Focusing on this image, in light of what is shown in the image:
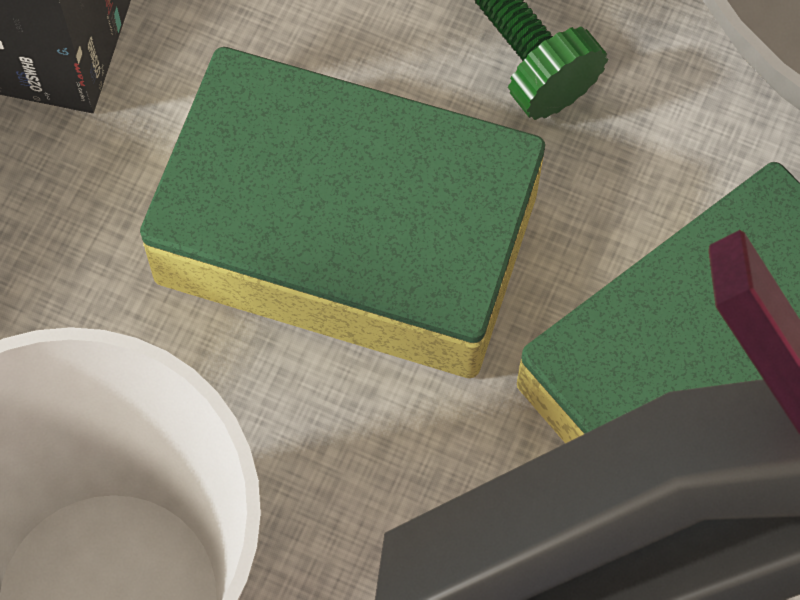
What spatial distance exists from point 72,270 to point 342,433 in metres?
0.09

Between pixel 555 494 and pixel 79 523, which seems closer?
pixel 555 494

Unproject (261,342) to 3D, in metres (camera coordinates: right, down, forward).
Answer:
(-0.039, 0.012, 0.506)

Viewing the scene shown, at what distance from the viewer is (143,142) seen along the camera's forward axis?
53.1 centimetres

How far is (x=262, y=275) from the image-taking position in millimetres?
480

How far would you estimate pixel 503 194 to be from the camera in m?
0.49

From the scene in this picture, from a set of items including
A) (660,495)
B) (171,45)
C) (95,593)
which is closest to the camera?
(660,495)

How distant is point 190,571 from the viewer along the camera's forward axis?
18.76 inches

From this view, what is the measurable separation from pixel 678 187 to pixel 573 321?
0.07 m

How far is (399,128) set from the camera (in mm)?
496

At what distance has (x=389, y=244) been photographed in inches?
18.98

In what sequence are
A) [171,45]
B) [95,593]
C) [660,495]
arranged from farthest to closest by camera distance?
[171,45] > [95,593] > [660,495]

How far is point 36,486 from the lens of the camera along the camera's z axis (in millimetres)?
468

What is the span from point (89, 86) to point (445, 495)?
15.6 centimetres

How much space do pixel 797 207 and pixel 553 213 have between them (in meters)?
0.07

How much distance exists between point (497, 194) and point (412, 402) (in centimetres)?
6.2

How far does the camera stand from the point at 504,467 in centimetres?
49.3

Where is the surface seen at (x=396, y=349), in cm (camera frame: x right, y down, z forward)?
(-0.1, 1.4, 49.8)

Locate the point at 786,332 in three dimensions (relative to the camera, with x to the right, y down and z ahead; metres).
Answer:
(0.055, 0.005, 0.260)

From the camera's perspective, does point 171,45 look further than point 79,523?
Yes

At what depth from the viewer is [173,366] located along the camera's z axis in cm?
41.6

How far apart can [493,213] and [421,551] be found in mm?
203
